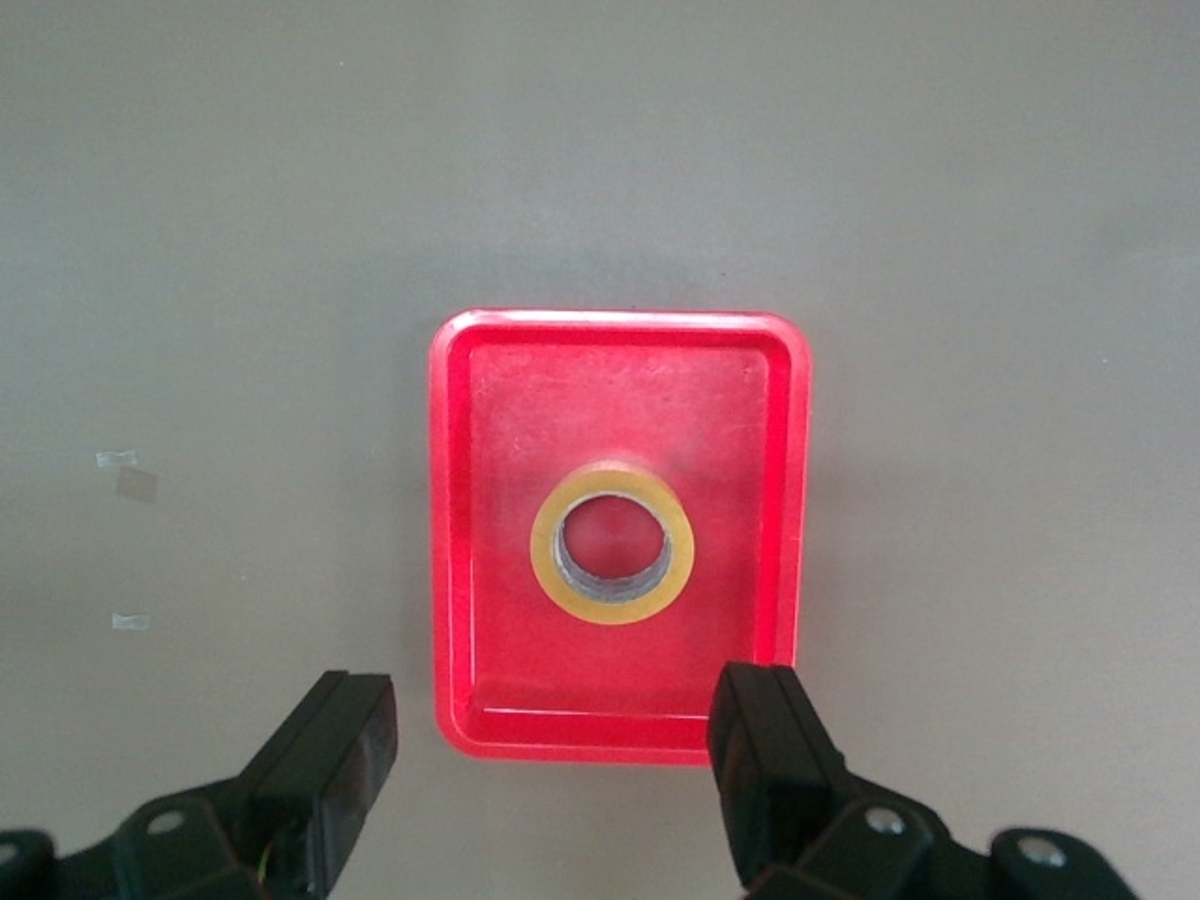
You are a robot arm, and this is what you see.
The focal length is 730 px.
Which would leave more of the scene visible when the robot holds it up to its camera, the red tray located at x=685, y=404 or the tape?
the tape
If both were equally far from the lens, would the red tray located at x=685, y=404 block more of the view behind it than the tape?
yes
